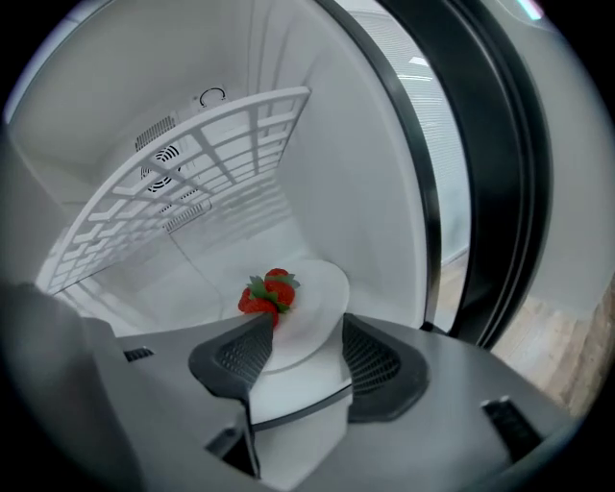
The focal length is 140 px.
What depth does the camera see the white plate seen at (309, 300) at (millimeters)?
Depth: 140 mm.

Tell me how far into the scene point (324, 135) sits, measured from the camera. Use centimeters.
Looks like 8.1 cm.

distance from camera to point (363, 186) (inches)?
Estimated at 3.0 in.

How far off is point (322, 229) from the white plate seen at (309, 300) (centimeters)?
My estimate is 7.8 cm.

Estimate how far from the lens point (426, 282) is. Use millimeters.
About 72 mm from the camera.

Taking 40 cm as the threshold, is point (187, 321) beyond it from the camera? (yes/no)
No.

